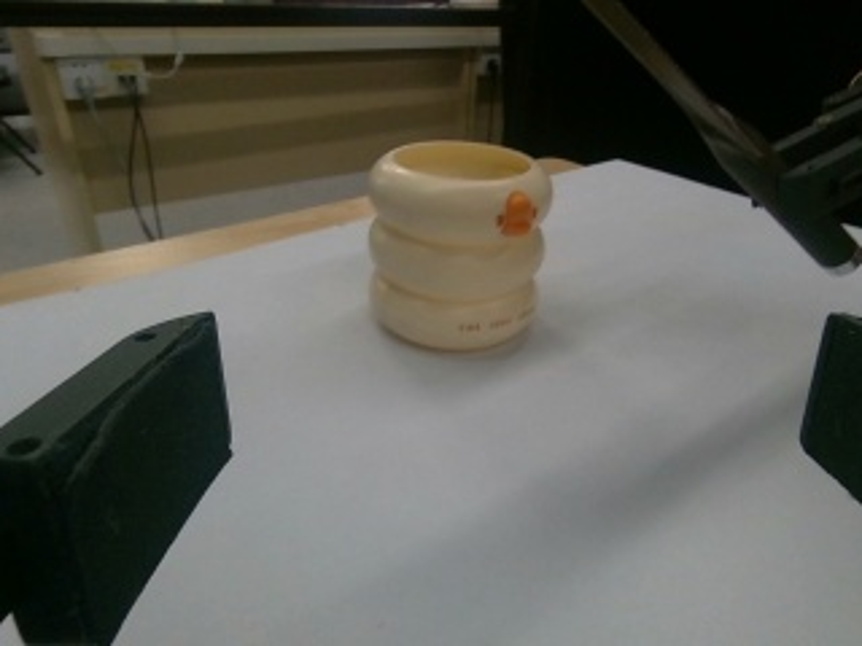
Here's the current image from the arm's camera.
* **width (the cup at [459, 246]) (mm):** 96
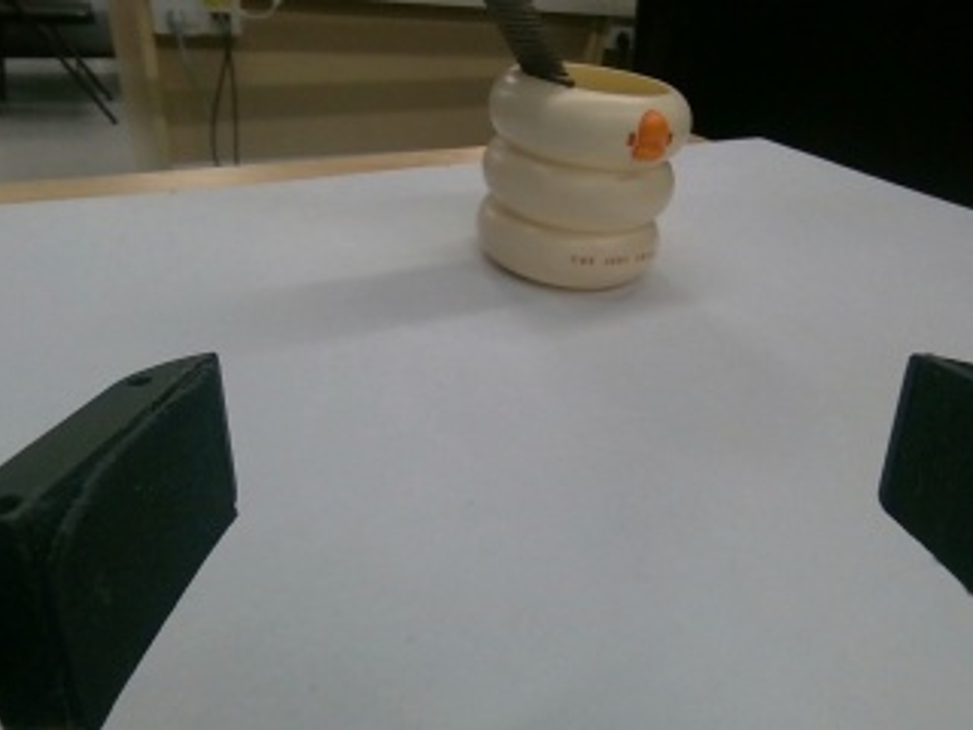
* **width (the cream ribbed holder at [585, 180]) (mm):** 97
